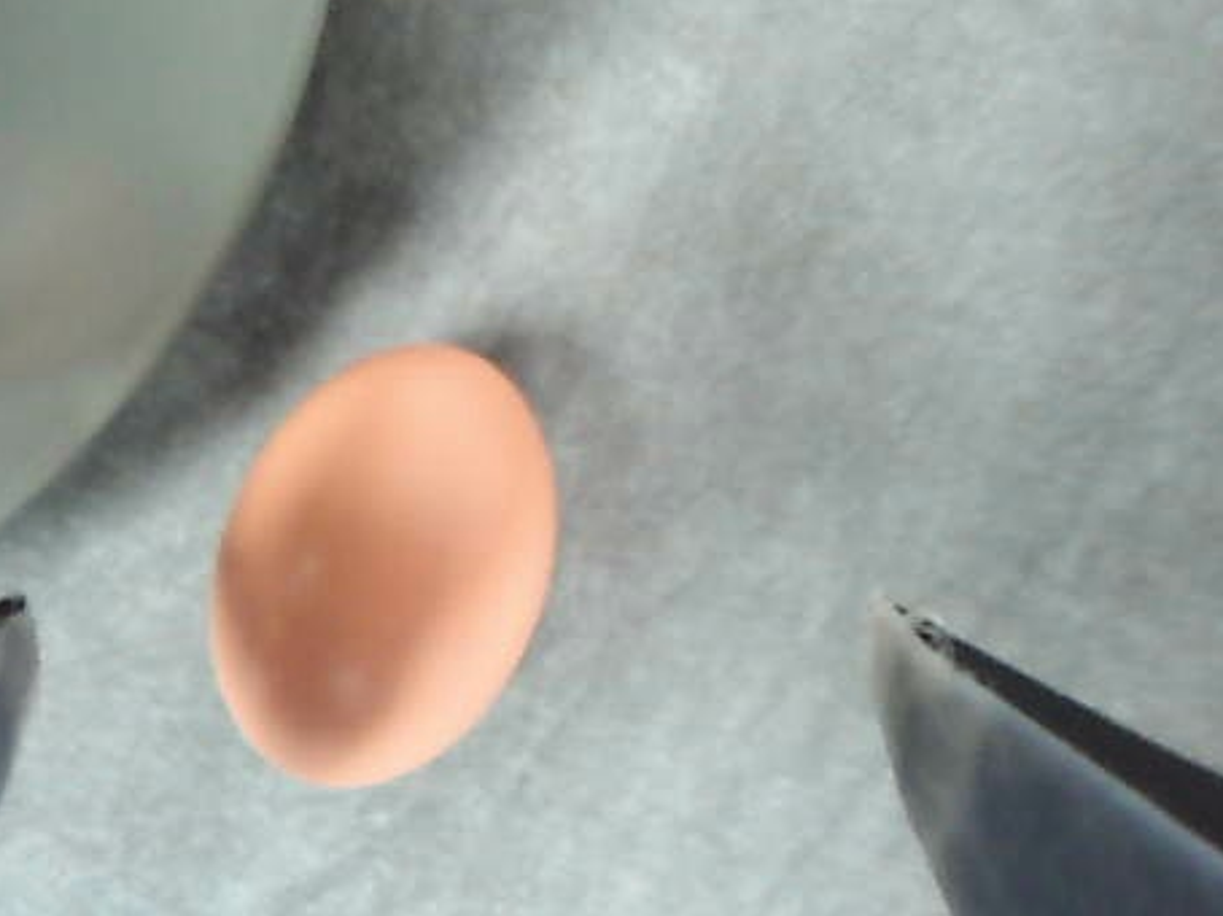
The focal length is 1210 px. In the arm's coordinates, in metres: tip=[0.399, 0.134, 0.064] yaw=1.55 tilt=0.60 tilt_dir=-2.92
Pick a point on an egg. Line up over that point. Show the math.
Egg: pixel (386, 564)
Spot straight below the gripper: (500, 635)
Gap right in the image: about -0.013 m
Gap up in the image: about 0.009 m
Image right, in the arm's axes = (cos(yaw), sin(yaw)) = (cos(1.55), sin(1.55)) = (0.021, 1.000)
Image up, in the arm's axes = (-sin(yaw), cos(yaw)) = (-1.000, 0.021)
Move = gap right * image right + gap up * image up = -0.013 * (0.021, 1.000) + 0.009 * (-1.000, 0.021) = (-0.009, -0.013) m
Goal = tip + move = (0.399, 0.134) + (-0.009, -0.013) = (0.390, 0.121) m
Distance to move = sqrt((-0.009)^2 + (-0.013)^2) = 0.016 m
Lined up to begin with (within 0.02 m)? 0.016 < 0.02, so yes
